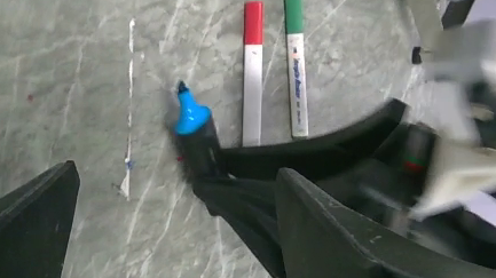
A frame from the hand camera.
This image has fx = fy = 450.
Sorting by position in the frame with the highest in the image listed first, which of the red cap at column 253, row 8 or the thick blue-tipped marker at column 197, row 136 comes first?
the red cap
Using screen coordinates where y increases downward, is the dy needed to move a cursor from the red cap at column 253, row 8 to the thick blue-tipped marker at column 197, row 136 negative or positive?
positive
